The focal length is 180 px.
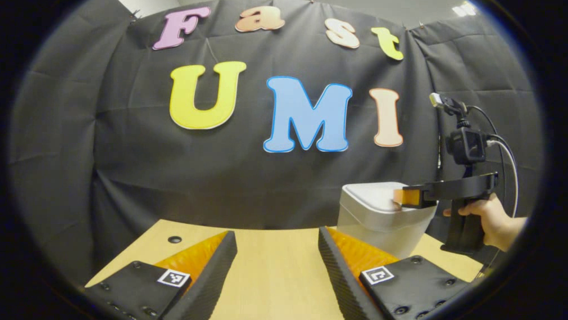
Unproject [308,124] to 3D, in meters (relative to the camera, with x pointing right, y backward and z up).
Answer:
(0.090, -0.629, 0.146)

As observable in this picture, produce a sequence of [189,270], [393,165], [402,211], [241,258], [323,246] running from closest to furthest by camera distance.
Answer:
1. [189,270]
2. [323,246]
3. [402,211]
4. [241,258]
5. [393,165]

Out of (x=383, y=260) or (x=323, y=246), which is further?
(x=323, y=246)

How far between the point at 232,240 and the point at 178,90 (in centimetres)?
67.5

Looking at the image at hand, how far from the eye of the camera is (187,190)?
61.6cm

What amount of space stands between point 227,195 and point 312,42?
783 millimetres

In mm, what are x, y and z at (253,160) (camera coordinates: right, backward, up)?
(-108, -634, 0)

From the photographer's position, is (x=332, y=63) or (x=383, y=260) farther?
(x=332, y=63)

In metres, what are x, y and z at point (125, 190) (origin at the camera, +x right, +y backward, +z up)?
(-0.709, -0.563, -0.172)

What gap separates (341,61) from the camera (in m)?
0.61

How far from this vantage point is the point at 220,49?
0.56 meters

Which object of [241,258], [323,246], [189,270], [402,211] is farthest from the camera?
[241,258]

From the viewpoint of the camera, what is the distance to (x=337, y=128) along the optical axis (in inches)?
25.18

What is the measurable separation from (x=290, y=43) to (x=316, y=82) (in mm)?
228

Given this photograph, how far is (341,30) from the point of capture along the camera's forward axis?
58.7 cm

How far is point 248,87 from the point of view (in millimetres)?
595

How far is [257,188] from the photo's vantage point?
65.2 cm

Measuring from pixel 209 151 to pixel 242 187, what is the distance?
0.19 meters

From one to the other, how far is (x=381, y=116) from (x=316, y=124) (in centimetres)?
27.9

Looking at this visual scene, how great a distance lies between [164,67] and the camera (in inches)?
21.07

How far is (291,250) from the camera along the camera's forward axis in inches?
22.25

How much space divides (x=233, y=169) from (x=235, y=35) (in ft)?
2.06
